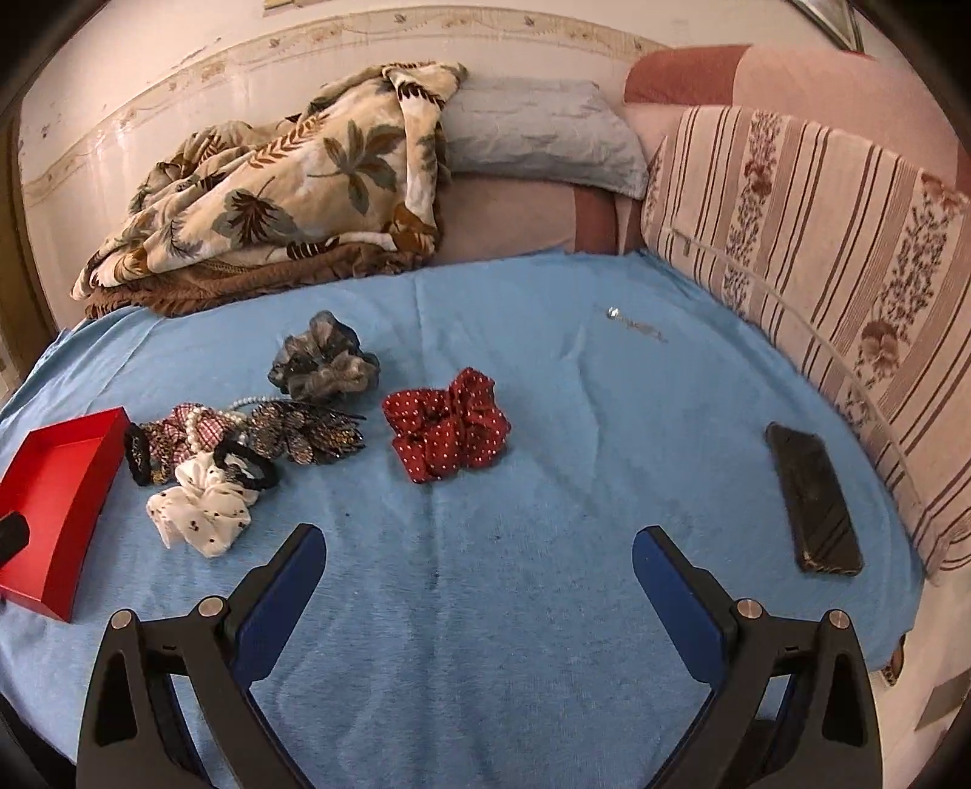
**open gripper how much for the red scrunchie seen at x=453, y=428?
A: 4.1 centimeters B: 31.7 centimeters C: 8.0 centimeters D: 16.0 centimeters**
C

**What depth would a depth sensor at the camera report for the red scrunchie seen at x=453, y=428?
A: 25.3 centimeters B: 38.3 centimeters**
A

